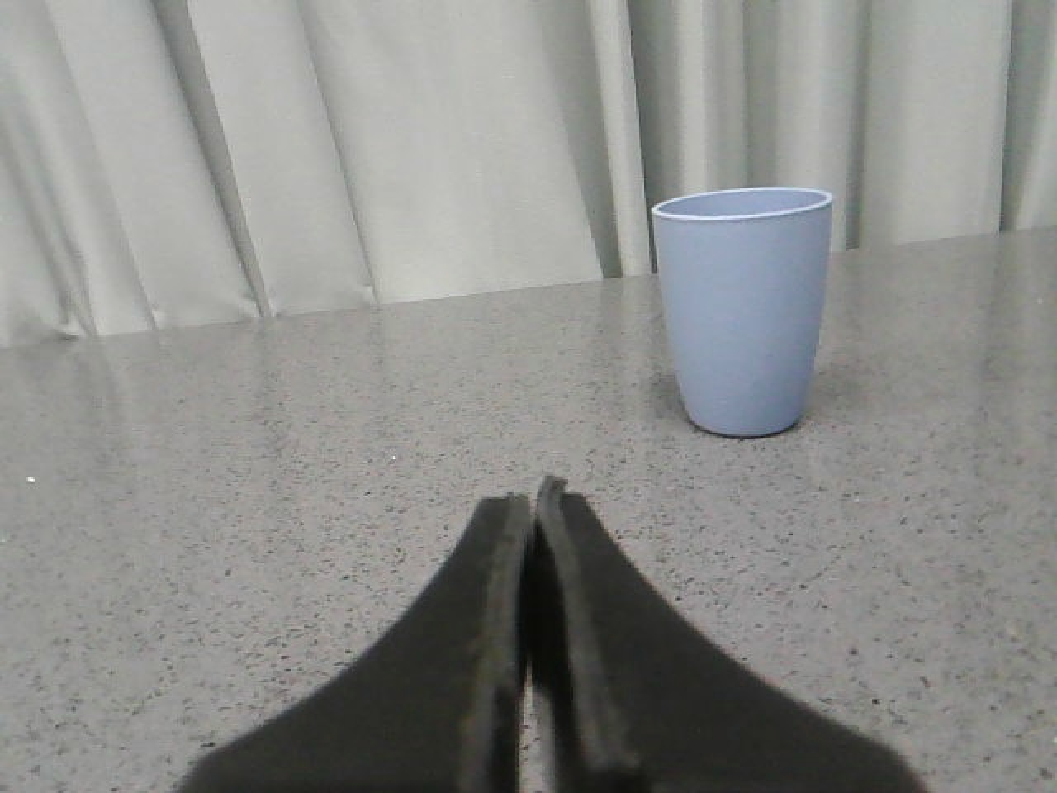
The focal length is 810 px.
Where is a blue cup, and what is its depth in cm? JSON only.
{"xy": [744, 255], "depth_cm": 33.7}
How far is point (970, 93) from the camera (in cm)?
67.9
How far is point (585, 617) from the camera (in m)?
0.081
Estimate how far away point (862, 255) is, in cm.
68.4
